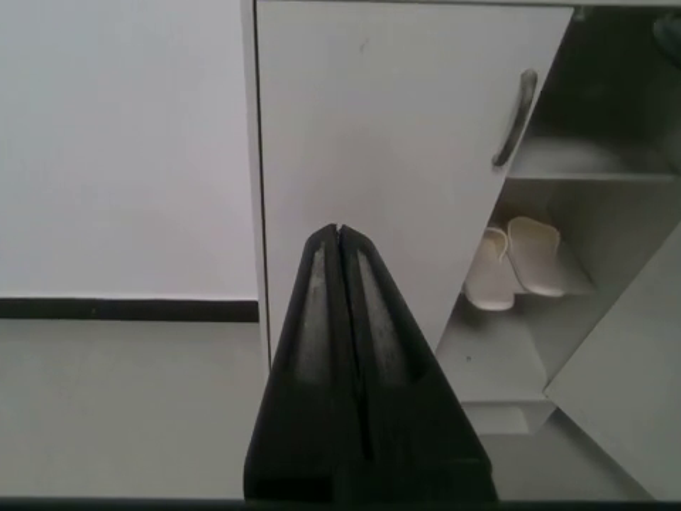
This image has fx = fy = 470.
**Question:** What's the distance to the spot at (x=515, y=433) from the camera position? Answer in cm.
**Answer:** roughly 96.3 centimetres

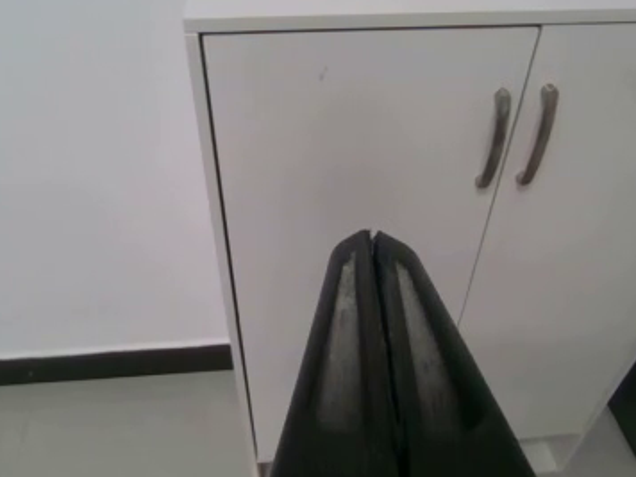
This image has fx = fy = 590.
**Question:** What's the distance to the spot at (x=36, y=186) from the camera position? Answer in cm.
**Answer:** roughly 80.5 centimetres

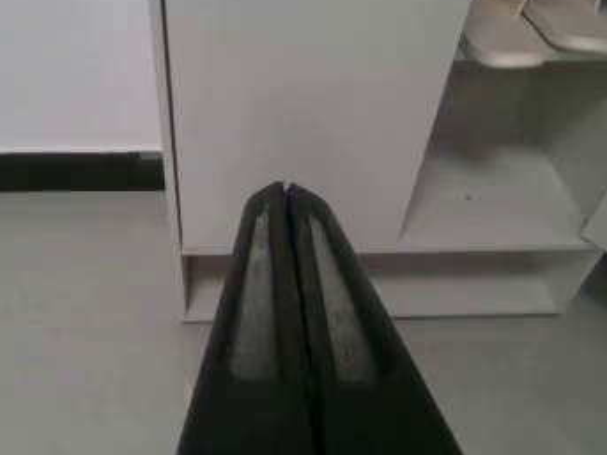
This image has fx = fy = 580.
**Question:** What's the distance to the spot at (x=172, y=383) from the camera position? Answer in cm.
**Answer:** roughly 69.5 centimetres

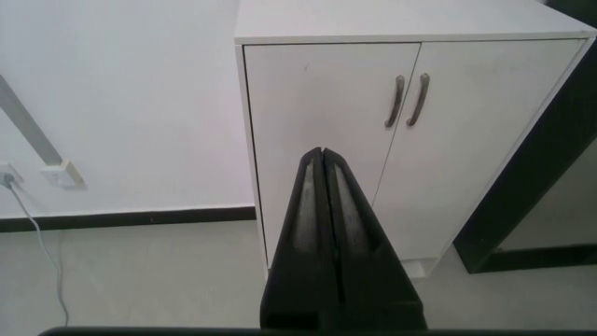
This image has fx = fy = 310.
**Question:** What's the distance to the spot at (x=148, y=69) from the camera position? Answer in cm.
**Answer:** roughly 70.0 centimetres

